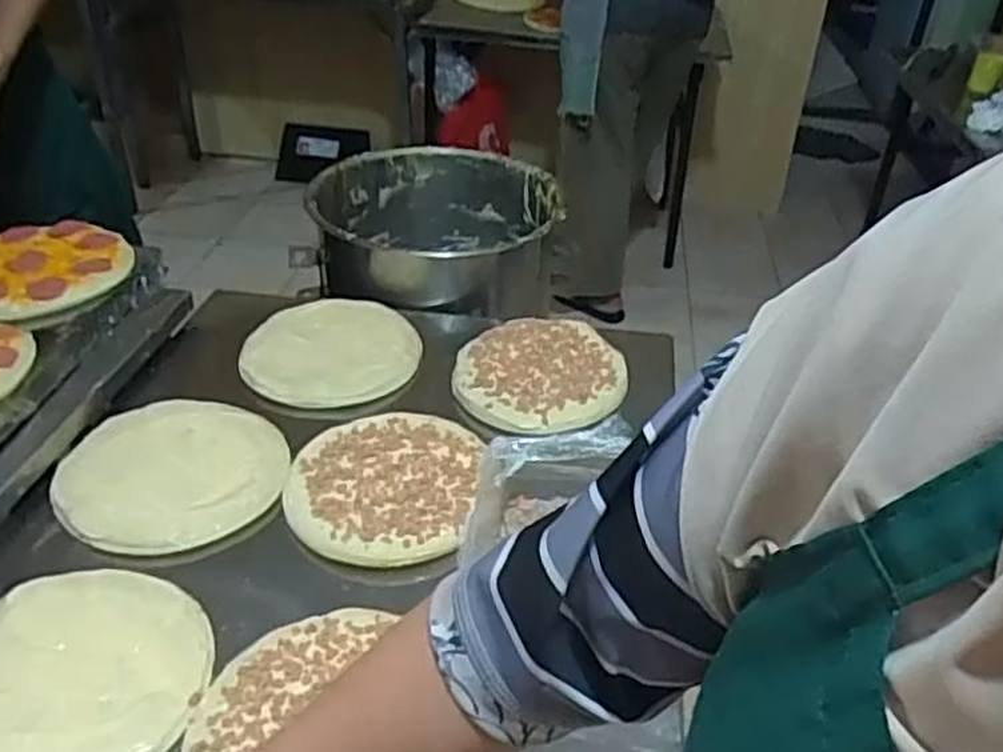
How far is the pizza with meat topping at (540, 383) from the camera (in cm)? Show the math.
Edge pixels: (451, 378), (629, 378)
True size ≈ 20.4 cm
Size in pixels = 629 - 451 = 178 px
Focal length ≈ 840 px
Distance from the camera = focal length × true size / size in pixels = 840 × 20.4 / 178 = 96.3 cm
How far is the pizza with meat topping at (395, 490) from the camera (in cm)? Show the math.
Edge pixels: (283, 489), (477, 489)
True size ≈ 18.7 cm
Size in pixels = 477 - 283 = 194 px
Distance from the camera = focal length × true size / size in pixels = 840 × 18.7 / 194 = 81.0 cm
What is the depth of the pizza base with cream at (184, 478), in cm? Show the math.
Edge pixels: (54, 516), (285, 438)
True size ≈ 23.0 cm
Size in pixels = √((285 - 54)² + (516 - 438)²) = 244 px
Distance from the camera = focal length × true size / size in pixels = 840 × 23.0 / 244 = 79.2 cm
